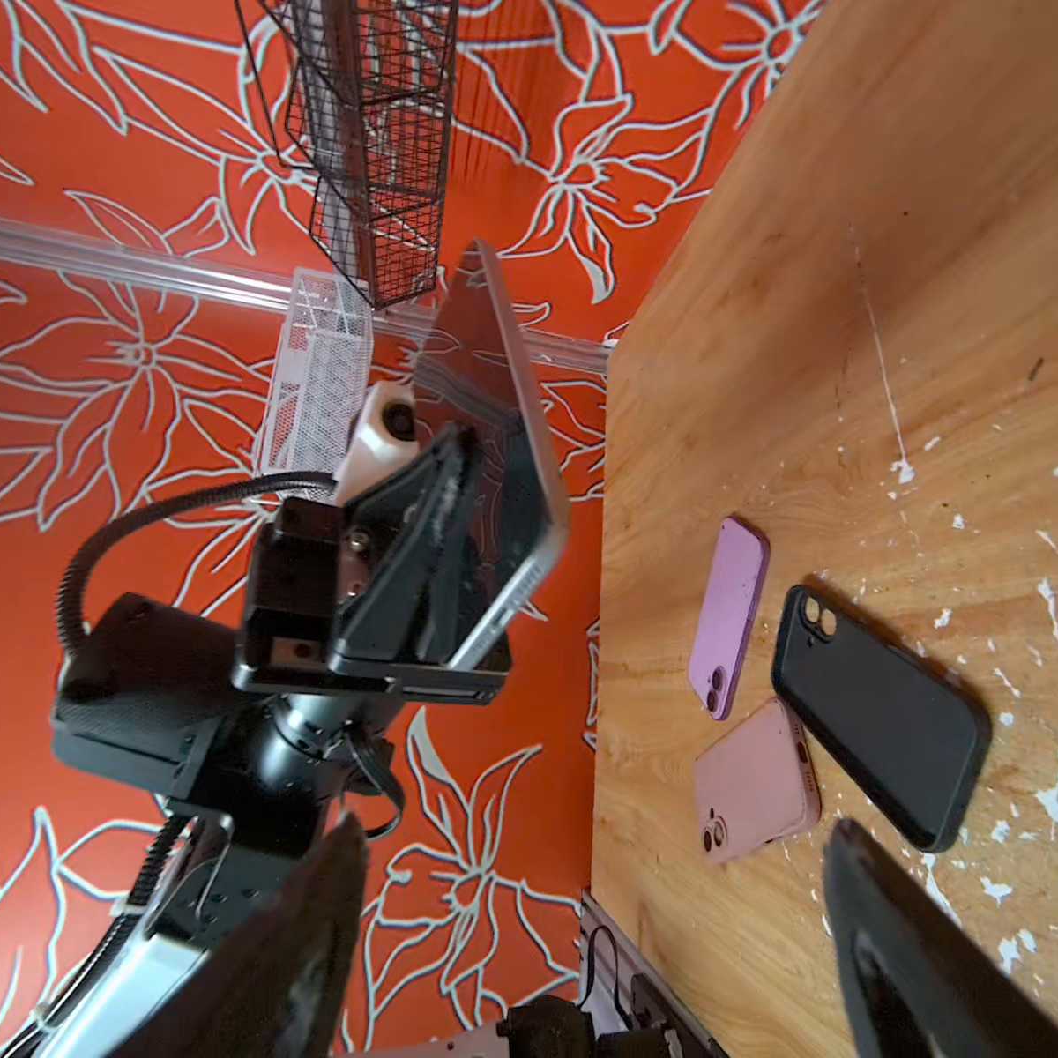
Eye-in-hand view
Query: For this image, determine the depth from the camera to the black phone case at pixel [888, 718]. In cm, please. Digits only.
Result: 31.1
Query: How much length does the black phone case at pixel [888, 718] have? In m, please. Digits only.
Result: 0.153
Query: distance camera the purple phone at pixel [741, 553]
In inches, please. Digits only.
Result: 18.4
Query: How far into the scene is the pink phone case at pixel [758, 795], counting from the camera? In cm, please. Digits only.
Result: 40.4
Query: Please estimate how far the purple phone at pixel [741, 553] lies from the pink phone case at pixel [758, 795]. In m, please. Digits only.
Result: 0.164
